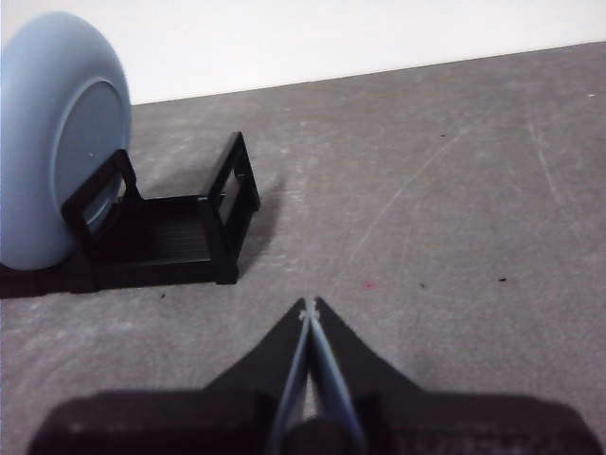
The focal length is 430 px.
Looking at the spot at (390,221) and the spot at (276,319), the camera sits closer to the spot at (276,319).
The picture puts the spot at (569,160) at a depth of 40.6cm.
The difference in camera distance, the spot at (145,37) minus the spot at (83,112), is 42.3cm.
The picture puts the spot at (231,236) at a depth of 34.5cm.
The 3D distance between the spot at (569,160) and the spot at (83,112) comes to 42.1cm.
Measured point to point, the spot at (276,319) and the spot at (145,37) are 64.2cm apart.
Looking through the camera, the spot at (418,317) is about 27.7cm away.
